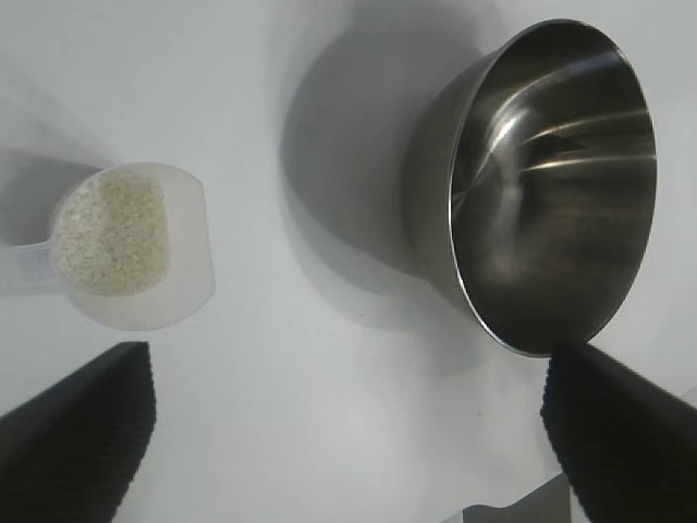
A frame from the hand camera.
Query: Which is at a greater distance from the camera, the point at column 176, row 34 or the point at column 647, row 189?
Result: The point at column 647, row 189.
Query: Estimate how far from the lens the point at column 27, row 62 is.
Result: Approximately 279 mm.
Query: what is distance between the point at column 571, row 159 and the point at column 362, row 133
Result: Approximately 156 mm.
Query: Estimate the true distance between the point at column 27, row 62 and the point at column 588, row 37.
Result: Approximately 311 mm.
